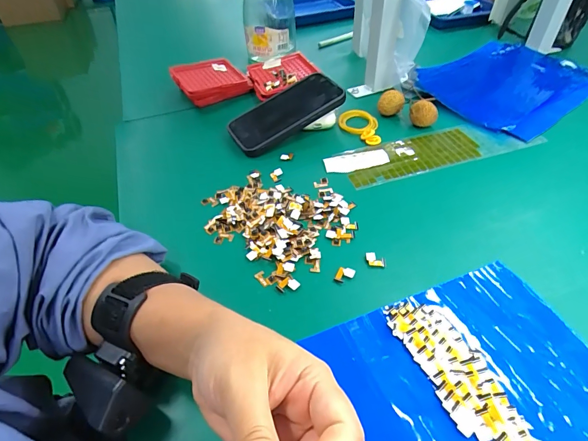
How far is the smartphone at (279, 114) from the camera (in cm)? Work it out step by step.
Edge pixels: (236, 144), (337, 84)
Real size parallel to the image plane ≈ 16.1 cm
Apparent size = √((337 − 236)² + (144 − 84)²) = 117 px
Focal length ≈ 350 px
Depth = focal length × real size ÷ apparent size = 350 × 16.1 ÷ 117 = 48.2 cm
